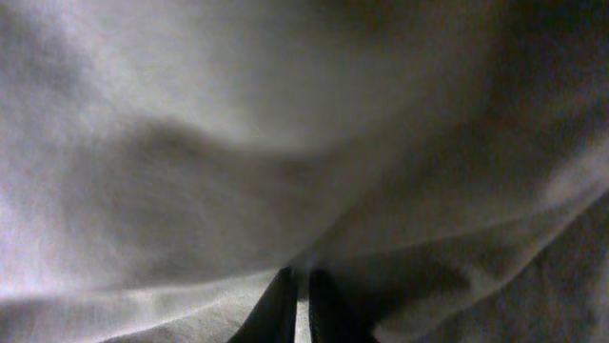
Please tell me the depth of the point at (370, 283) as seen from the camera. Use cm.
around 10.7 centimetres

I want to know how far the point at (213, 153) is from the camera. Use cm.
around 11.7 centimetres

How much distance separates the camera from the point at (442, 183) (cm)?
around 10.6 centimetres

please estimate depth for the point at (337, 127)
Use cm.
around 10.8 centimetres

